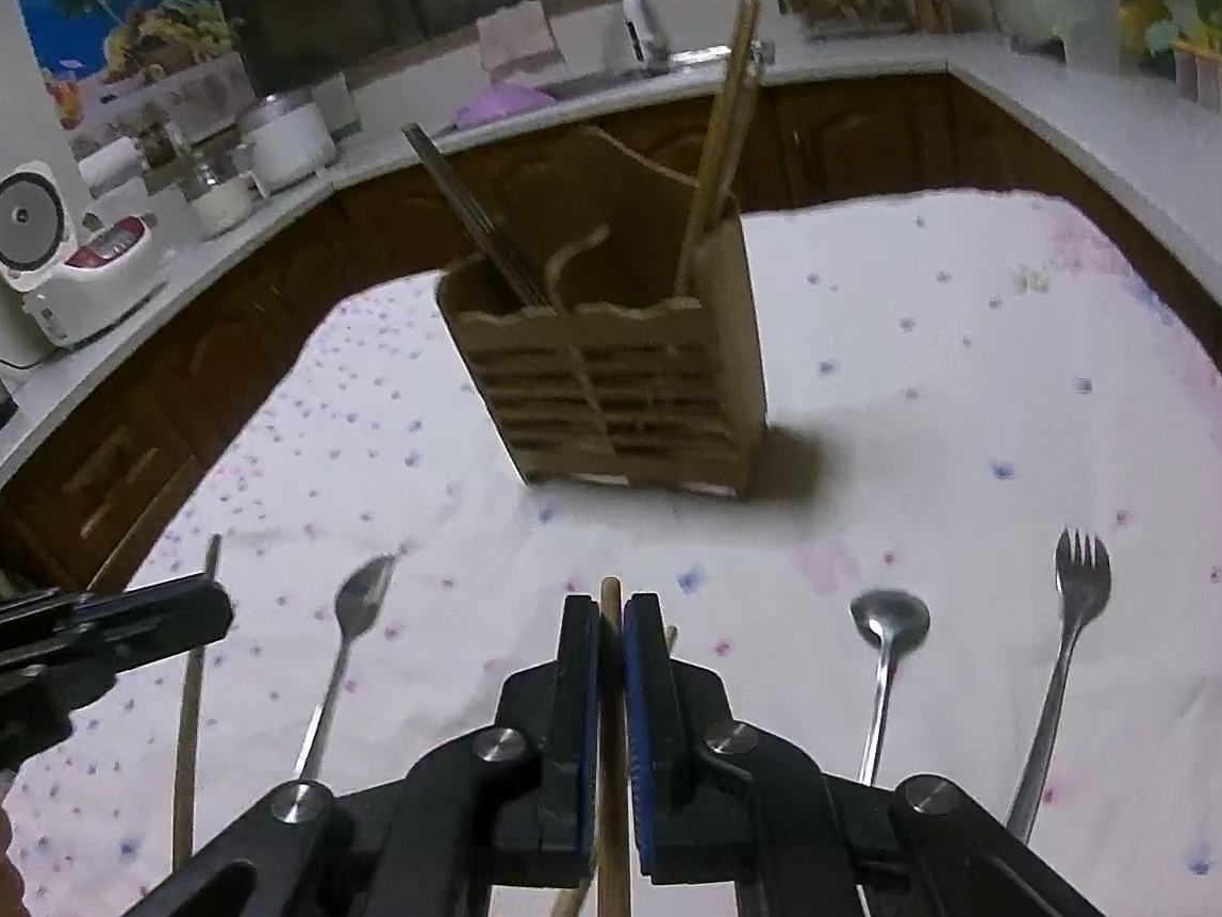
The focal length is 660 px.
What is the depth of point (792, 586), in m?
0.288
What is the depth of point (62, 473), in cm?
81.3
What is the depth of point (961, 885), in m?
0.045
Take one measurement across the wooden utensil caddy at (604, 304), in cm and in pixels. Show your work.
Actual size ≈ 18.4 cm
Endpoints: (593, 478), (615, 140)
Apparent size = √((615 − 593)² + (478 − 140)²) = 339 px
